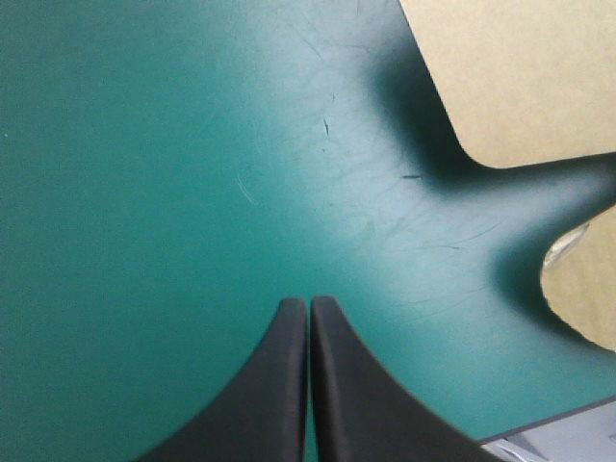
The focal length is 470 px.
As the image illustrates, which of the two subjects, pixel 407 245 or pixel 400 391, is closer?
pixel 400 391

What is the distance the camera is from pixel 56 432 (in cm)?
25.0

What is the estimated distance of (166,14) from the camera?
0.883ft

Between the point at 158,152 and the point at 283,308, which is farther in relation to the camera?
the point at 158,152

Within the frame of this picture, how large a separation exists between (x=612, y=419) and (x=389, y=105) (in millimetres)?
183

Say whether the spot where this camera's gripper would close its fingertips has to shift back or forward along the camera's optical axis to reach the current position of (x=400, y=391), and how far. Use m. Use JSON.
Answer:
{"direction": "back", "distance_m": 0.044}

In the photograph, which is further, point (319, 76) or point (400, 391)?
point (319, 76)

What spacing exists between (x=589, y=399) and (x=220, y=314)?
18.1 cm

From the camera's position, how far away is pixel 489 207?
9.34 inches

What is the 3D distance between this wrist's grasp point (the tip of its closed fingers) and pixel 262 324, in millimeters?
129

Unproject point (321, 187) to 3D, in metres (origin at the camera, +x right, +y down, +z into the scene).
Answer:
(0.009, -0.011, 0.248)

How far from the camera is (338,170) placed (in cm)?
24.8

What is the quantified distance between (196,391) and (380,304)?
103 mm

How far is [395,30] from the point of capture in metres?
0.253

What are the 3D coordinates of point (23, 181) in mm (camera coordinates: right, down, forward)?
(-155, -14, 267)

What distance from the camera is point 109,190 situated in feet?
0.855

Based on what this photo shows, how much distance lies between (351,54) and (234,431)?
223 mm

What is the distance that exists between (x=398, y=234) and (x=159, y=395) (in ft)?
0.484

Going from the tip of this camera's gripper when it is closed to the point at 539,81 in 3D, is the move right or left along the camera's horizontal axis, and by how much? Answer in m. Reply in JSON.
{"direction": "right", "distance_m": 0.089}

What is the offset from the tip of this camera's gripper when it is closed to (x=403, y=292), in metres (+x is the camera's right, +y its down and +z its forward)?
(0.048, 0.011, 0.117)

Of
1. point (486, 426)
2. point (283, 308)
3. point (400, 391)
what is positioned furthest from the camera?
point (486, 426)

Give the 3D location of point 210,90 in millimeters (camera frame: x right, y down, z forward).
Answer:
(-51, -64, 261)

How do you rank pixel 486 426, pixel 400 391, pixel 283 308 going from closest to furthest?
pixel 400 391
pixel 283 308
pixel 486 426

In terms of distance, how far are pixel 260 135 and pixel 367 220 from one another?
0.239 feet

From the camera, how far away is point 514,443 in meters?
0.227

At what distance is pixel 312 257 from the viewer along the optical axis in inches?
9.62

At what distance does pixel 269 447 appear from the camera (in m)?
0.060
